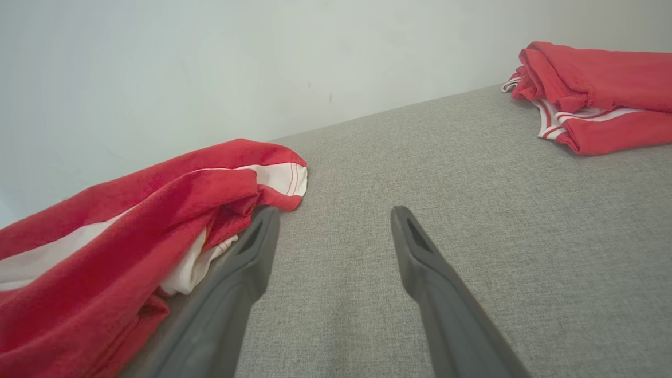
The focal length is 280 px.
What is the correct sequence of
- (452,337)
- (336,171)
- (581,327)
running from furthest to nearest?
(336,171), (581,327), (452,337)

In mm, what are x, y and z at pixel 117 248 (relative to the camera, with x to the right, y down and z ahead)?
(-144, 39, 183)

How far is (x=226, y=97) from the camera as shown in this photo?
1.976 feet

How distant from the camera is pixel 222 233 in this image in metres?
0.229

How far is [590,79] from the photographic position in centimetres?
23.5

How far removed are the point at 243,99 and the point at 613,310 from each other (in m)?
0.629

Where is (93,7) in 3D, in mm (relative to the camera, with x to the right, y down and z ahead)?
(-465, -348, 543)

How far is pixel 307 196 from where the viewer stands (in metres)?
0.263

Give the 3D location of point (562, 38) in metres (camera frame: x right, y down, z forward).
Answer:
(0.390, -0.260, 0.467)

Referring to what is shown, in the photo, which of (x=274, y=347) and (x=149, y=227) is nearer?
(x=274, y=347)

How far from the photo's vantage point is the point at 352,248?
0.196 metres

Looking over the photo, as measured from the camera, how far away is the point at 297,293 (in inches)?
7.14

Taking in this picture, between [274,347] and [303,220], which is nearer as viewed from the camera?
[274,347]

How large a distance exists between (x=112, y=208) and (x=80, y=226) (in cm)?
2.6

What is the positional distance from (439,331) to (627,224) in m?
0.168

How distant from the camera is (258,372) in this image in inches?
5.91

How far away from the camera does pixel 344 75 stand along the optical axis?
0.550 m

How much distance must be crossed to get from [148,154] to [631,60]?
0.877m

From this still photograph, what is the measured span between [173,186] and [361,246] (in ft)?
0.482

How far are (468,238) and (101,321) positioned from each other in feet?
0.749

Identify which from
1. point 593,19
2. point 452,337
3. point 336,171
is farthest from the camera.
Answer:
point 593,19

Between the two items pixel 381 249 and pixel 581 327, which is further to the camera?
pixel 381 249

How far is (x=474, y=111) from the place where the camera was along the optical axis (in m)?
0.315
